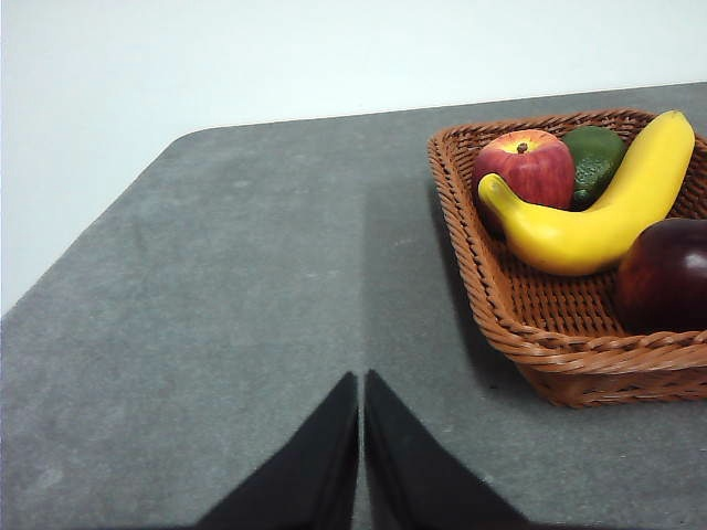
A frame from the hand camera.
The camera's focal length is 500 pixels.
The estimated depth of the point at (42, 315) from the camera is 36 cm.
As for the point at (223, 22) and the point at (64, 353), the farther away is the point at (223, 22).
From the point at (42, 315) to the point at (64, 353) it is 6 cm.
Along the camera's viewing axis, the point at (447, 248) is 38 cm out.
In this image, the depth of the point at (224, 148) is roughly 66 cm.
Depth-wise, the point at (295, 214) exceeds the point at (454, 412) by 20 cm.
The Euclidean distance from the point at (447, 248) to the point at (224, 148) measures 39 cm.
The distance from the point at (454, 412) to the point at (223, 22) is 59 cm.
